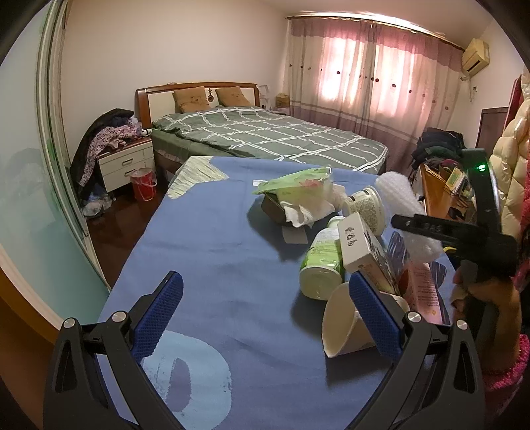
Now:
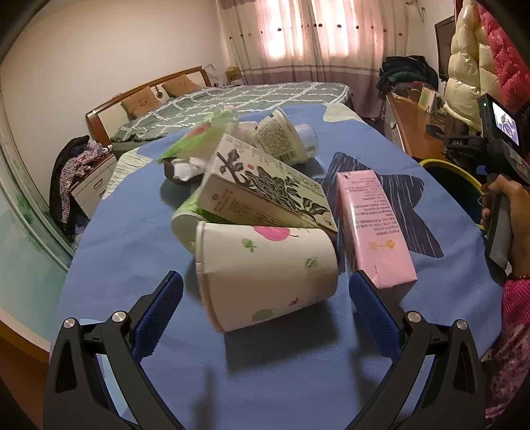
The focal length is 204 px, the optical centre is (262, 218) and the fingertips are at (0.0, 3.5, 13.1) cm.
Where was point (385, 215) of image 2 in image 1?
[433, 294]
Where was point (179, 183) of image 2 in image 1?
[277, 221]
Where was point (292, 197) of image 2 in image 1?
[388, 272]
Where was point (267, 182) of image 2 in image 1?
[381, 259]
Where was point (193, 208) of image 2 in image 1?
[335, 265]
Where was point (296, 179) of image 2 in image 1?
[385, 256]
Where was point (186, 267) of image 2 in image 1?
[291, 303]
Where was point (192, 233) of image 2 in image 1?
[321, 282]
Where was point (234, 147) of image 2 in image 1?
[364, 227]
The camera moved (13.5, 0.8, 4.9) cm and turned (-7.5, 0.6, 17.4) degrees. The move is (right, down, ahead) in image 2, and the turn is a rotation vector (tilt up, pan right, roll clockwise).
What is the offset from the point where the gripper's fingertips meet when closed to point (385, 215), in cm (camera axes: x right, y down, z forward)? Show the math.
Same point in image 1: (433, 294)
Lens distortion: too large to triangulate
Estimated depth ≈ 13.7 cm
Right of the camera ≈ 9.5 cm
Down from the camera ≈ -0.2 cm
From the fingertips = (right, down, depth) − fingertips = (9.5, -0.2, 13.7) − (0.0, 3.5, 13.1) = (9.5, -3.7, 0.6) cm
Would closing now pinch that exact spot? no
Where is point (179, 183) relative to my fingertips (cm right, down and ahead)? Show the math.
Same point in image 1: (277, 221)
Lens distortion: too large to triangulate
Estimated depth ≈ 27.2 cm
Right of the camera ≈ -12.0 cm
Down from the camera ≈ -5.0 cm
From the fingertips = (right, down, depth) − fingertips = (-12.0, -5.0, 27.2) − (0.0, 3.5, 13.1) = (-12.0, -8.5, 14.1) cm
Would closing now pinch that exact spot? no
